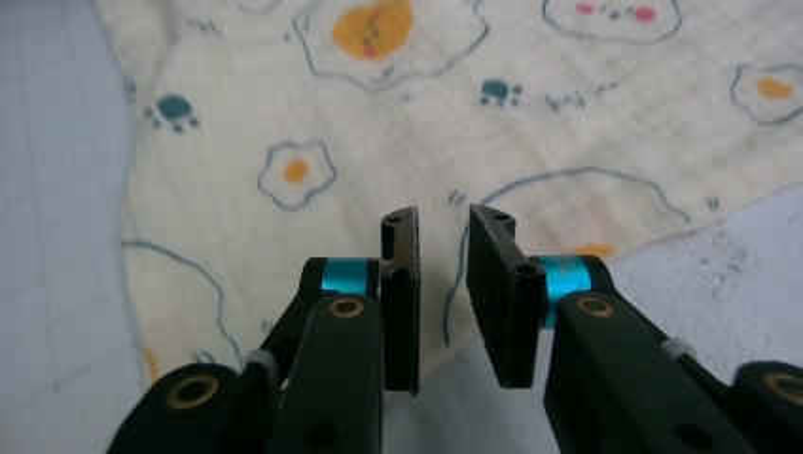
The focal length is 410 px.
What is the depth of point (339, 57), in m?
0.175
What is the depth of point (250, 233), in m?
0.137
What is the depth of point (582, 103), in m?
0.150
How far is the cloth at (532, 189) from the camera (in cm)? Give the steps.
Actual span: about 21.8 cm
Edge pixels: (127, 189), (775, 189)
Apparent span = 775 - 127 = 648 px
Distance = focal length * actual span / apparent span = 410 * 21.8 / 648 = 13.8 cm
